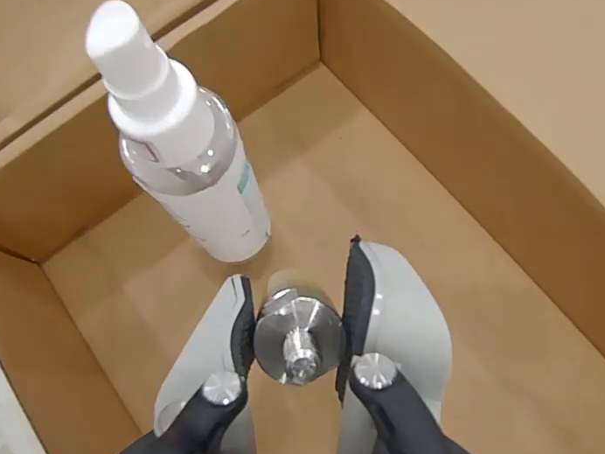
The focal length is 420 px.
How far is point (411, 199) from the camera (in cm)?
22.7
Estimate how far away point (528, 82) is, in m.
0.17
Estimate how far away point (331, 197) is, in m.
0.23
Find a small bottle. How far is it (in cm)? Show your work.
Position in the image: (182, 149)
Edges: (132, 174), (214, 94)
Apparent size = sqrt((214 - 132)^2 + (174 - 94)^2) = 115 px
Actual size: about 3.7 cm
Depth = focal length * actual size / apparent size = 420 * 3.7 / 115 = 13.5 cm
